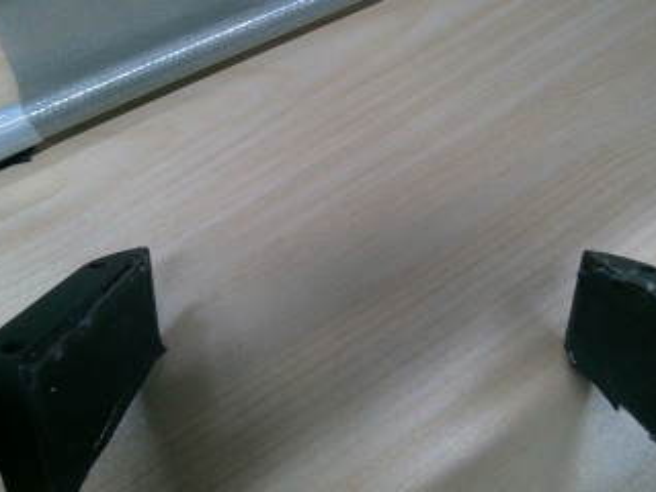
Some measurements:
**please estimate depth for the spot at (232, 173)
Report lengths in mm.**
About 120mm.

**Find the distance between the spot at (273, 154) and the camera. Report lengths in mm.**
123mm, roughly.

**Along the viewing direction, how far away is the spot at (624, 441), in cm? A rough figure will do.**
The camera is 9cm from the spot at (624, 441).

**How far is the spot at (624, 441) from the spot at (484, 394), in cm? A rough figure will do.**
It's about 3cm.

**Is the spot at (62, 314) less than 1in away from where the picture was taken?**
no

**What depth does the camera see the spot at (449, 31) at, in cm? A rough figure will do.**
Estimated at 15cm.

